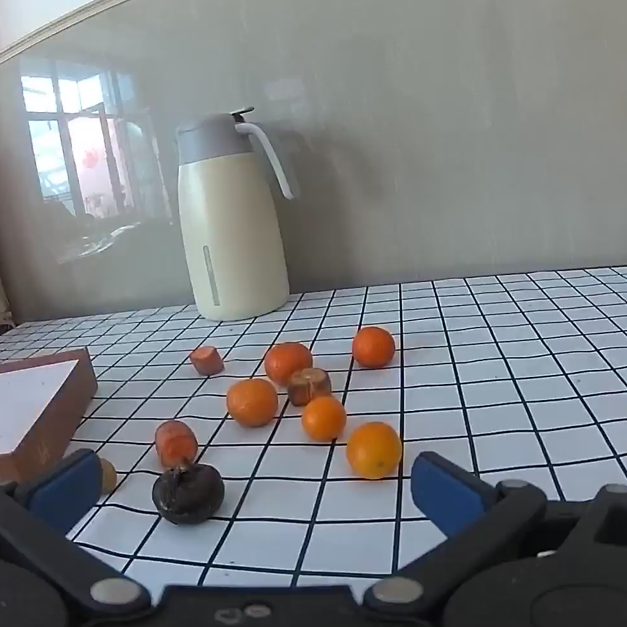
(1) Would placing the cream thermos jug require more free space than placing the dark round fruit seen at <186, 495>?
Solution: Yes.
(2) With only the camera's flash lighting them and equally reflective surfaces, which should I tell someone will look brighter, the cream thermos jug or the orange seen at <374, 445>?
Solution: The orange.
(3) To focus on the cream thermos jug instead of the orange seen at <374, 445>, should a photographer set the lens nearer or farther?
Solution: Farther.
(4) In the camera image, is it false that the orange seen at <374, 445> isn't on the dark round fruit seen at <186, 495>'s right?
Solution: Yes.
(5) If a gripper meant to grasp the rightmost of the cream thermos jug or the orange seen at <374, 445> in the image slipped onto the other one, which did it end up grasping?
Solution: The cream thermos jug.
